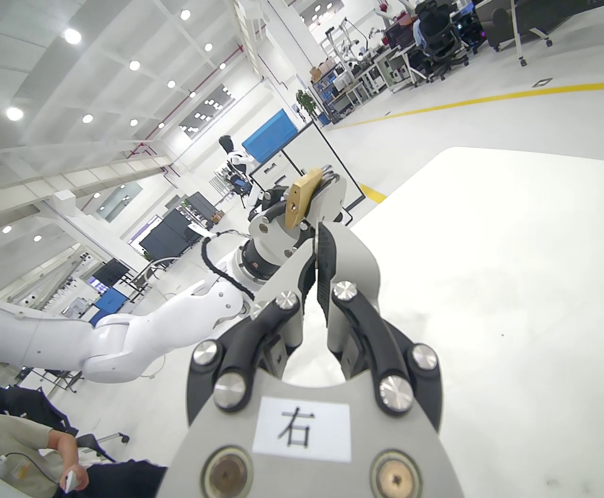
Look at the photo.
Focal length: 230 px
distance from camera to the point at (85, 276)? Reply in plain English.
5.53 m.
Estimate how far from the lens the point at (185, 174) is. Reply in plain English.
Roughly 6.66 m from the viewpoint.
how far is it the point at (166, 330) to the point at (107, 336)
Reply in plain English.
Around 0.13 m.
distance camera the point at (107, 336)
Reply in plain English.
0.38 m or so.
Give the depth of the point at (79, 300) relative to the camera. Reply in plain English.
5.48 m from the camera.
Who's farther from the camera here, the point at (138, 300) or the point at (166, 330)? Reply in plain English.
I'd go with the point at (138, 300).
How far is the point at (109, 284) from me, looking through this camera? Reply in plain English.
5.39 m.
